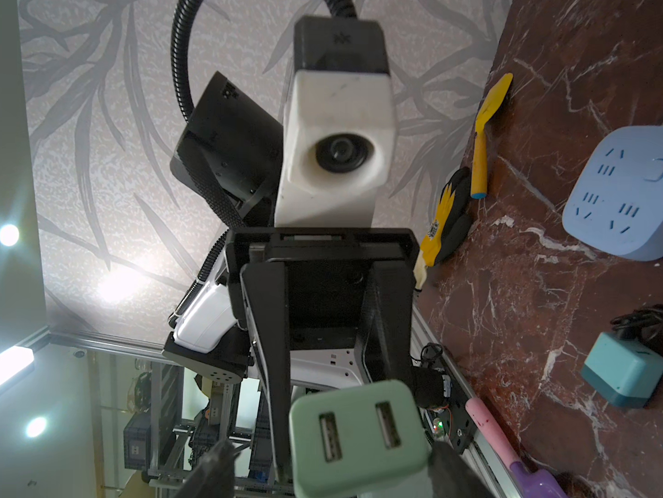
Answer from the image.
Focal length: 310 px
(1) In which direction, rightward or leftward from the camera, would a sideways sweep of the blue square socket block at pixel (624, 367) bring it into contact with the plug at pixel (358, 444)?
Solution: leftward
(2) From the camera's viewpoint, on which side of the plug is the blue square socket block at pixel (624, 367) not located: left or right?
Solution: left
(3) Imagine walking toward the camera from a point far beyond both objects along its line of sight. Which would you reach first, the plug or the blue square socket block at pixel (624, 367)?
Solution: the blue square socket block
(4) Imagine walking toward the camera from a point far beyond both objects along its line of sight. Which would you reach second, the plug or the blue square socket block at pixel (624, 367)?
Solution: the plug
